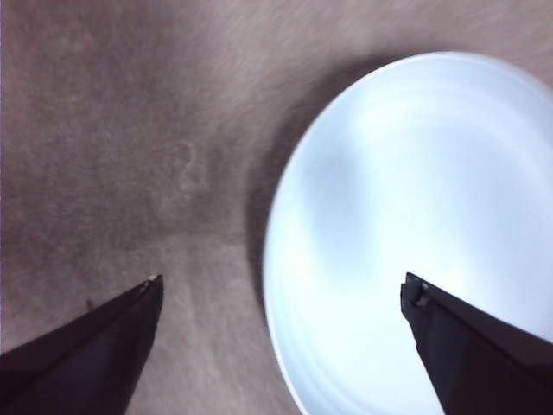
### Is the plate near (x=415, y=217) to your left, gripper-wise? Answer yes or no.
no

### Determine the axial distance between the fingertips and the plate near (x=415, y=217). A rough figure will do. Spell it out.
seven centimetres

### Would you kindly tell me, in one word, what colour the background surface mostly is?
Brown

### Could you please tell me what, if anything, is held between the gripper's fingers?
Nothing appears to be held between the gripper's fingers, which are wide apart.

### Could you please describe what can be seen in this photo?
A smooth, pale bluish-white round object, which looks like a plate or shallow dish, lies on a mottled brown-grey surface and runs off the right side of the view. Two dark gripper fingers reach in from the lower corners. The picture is slightly blurry, and there are soft reflections on the pale object.

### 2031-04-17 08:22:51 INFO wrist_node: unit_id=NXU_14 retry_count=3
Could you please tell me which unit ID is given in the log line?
The unit ID in the log line is NXU_14.

